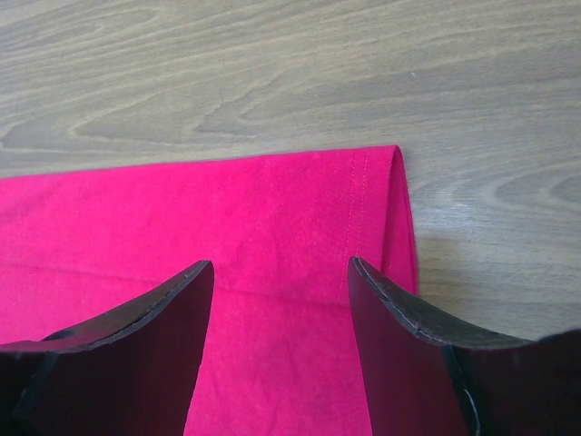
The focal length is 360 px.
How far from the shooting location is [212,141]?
0.27m

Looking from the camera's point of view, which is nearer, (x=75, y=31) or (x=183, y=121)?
(x=183, y=121)

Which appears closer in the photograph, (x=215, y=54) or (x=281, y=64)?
(x=281, y=64)

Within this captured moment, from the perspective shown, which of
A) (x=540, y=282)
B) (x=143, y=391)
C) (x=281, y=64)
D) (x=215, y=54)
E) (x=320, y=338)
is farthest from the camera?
(x=215, y=54)

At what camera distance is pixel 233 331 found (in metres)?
0.24

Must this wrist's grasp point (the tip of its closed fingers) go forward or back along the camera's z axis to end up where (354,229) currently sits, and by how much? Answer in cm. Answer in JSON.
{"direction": "forward", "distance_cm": 6.2}

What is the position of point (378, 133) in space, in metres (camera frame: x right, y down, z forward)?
(0.053, -0.053, 0.220)

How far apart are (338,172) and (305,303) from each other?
8.3 centimetres

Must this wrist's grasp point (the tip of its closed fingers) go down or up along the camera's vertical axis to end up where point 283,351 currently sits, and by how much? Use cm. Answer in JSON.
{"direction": "down", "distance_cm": 6.3}

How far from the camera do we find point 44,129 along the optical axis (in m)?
0.34

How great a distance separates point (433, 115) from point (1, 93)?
1.383ft

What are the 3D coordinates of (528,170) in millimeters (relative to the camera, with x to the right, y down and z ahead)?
(126, -27, 189)

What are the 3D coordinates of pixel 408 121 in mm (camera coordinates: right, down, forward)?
(69, -60, 214)

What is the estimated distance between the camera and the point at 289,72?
0.25 meters

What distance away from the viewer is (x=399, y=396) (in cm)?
8.1

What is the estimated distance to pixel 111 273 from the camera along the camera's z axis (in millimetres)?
281

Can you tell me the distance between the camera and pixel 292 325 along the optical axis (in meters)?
0.23

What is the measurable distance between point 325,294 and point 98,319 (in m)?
0.15

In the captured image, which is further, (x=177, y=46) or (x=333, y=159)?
(x=177, y=46)

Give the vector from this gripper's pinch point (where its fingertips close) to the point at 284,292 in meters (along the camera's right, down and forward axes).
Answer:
(0.000, 0.026, 0.077)

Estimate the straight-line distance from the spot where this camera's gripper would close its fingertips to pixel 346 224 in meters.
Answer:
0.08

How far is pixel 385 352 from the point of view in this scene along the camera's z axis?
0.303 ft

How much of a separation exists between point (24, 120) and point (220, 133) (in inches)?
9.07

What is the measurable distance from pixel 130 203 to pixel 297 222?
0.14m

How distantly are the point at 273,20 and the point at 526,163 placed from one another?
0.626 ft

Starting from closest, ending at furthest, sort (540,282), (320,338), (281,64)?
(540,282), (320,338), (281,64)

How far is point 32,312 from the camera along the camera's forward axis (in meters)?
0.31
